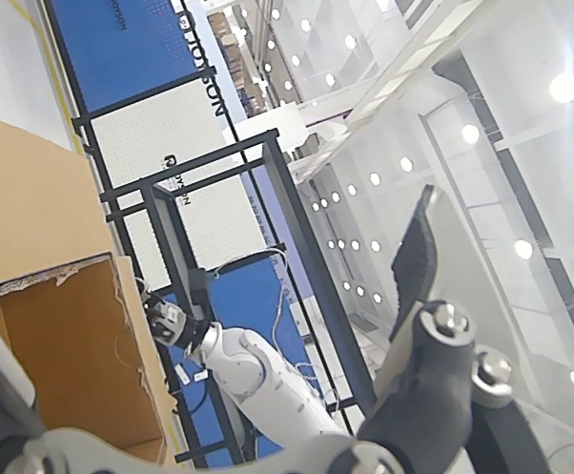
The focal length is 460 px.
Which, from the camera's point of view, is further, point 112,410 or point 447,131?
point 447,131

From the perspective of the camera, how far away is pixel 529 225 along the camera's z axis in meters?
5.639

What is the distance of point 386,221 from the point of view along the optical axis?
6370 millimetres

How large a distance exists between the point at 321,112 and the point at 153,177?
4.771m

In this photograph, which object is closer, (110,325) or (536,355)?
(110,325)

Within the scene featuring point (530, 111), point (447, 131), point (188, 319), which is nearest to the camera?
point (188, 319)

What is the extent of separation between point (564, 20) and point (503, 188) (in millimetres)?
1883

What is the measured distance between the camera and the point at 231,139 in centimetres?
342.2

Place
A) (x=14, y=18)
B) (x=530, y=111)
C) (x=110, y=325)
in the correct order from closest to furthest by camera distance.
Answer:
(x=110, y=325)
(x=14, y=18)
(x=530, y=111)

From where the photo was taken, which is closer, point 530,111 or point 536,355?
point 530,111

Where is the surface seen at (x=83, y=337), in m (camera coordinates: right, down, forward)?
(-0.243, 0.123, 0.536)

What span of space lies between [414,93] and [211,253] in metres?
3.896

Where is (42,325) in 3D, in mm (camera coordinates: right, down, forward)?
(-294, 111, 528)

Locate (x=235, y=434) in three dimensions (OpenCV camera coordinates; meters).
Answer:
(-0.123, 0.456, 1.117)

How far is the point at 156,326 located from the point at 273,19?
5.372m

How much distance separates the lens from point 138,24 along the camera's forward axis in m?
3.267

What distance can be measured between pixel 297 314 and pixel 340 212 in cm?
310.6

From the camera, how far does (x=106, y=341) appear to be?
540 mm

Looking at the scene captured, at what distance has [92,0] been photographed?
3.232m

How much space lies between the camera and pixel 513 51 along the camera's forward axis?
499.7 cm

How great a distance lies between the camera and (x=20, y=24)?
270.4cm

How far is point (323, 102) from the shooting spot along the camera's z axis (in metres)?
5.573

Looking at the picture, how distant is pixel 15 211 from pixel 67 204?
11.5 centimetres
